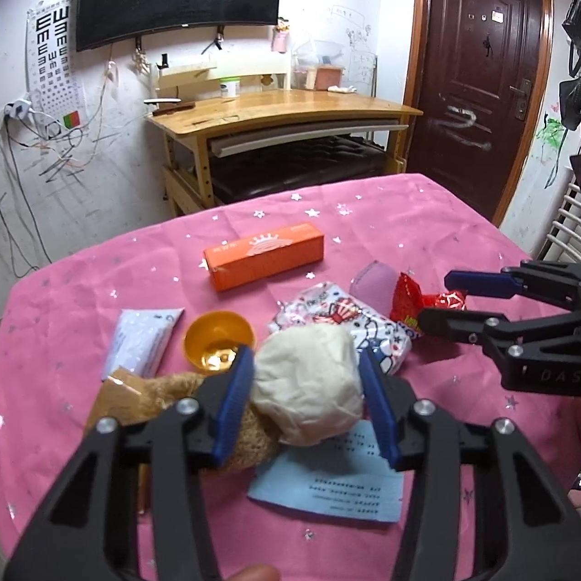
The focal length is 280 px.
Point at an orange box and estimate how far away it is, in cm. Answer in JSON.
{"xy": [246, 260], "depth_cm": 19.6}
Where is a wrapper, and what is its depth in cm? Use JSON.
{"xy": [324, 303], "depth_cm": 17.6}
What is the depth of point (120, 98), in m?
0.820
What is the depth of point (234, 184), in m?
0.926
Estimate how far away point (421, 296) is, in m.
0.174
